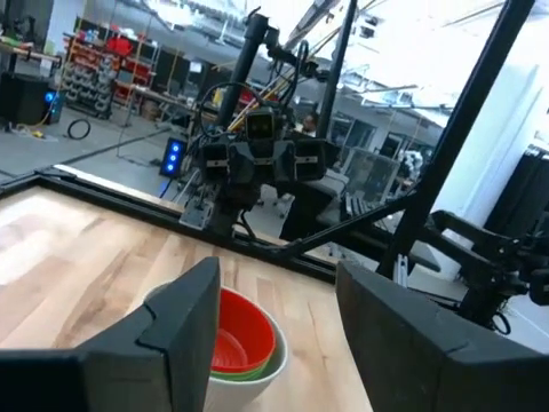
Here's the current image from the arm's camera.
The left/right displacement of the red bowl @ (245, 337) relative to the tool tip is 1.1 centimeters to the left.
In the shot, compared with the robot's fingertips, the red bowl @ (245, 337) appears lower.
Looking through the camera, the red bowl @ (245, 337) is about 38.3 centimeters away.
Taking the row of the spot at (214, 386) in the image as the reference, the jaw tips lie above it.
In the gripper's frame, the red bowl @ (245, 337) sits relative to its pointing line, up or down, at 19.8 centimeters down.
